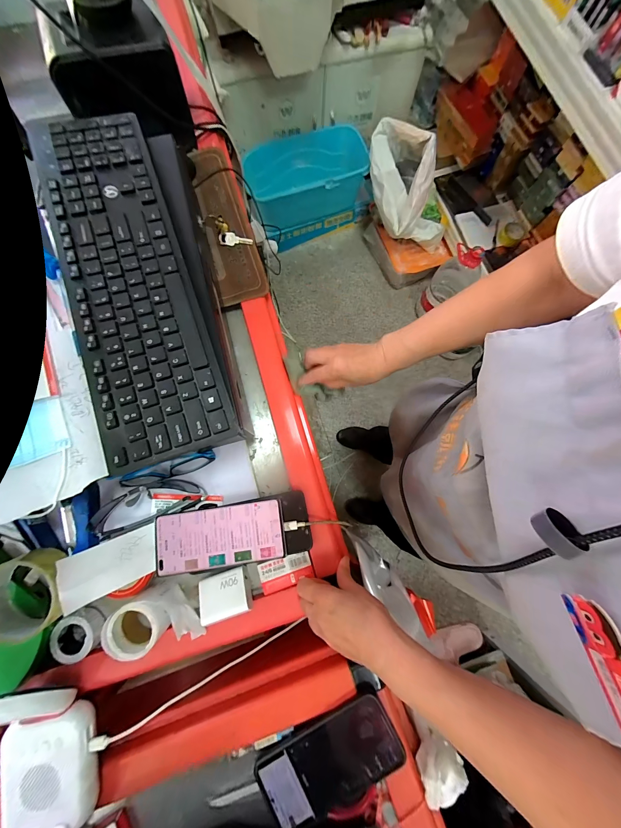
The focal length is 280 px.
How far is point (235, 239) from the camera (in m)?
0.452
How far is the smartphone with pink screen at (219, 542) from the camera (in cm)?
34.6
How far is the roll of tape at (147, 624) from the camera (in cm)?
33.6
